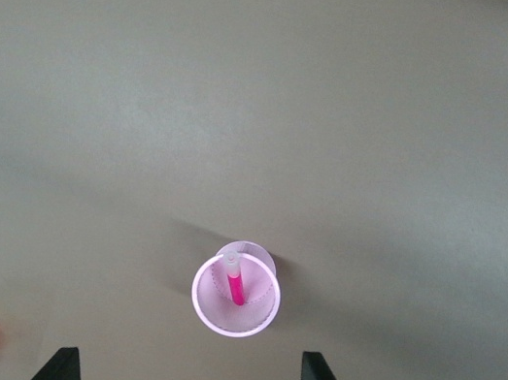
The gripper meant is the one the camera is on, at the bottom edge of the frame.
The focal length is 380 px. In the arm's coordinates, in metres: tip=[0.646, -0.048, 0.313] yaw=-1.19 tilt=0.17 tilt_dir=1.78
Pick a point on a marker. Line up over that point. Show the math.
Marker: pixel (234, 284)
Where the gripper would land: (248, 266)
Gap right in the picture ~ -0.011 m
Gap up in the picture ~ -0.011 m
Picture right, in the arm's axes = (cos(yaw), sin(yaw)) = (cos(-1.19), sin(-1.19)) = (0.372, -0.928)
Picture up, in the arm's axes = (-sin(yaw), cos(yaw)) = (0.928, 0.372)
Move = gap right * picture right + gap up * picture up = -0.011 * (0.372, -0.928) + (-0.011) * (0.928, 0.372) = (-0.014, 0.006) m
Target = tip + move = (0.646, -0.048) + (-0.014, 0.006) = (0.632, -0.042) m
Length of the move = sqrt((-0.014)**2 + 0.006**2) = 0.015 m
Lined up to begin with (within 0.02 m)? 0.015 < 0.02, so yes
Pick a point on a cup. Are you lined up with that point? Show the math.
Cup: pixel (211, 320)
Where the gripper would land: (248, 266)
Gap right in the picture ~ -0.034 m
Gap up in the picture ~ -0.047 m
Picture right, in the arm's axes = (cos(yaw), sin(yaw)) = (cos(-1.19), sin(-1.19)) = (0.372, -0.928)
Picture up, in the arm's axes = (-sin(yaw), cos(yaw)) = (0.928, 0.372)
Move = gap right * picture right + gap up * picture up = -0.034 * (0.372, -0.928) + (-0.047) * (0.928, 0.372) = (-0.056, 0.014) m
Target = tip + move = (0.646, -0.048) + (-0.056, 0.014) = (0.590, -0.034) m
Length of the move = sqrt((-0.056)**2 + 0.014**2) = 0.058 m
Lined up (within 0.02 m)? 0.058 >= 0.02, so no
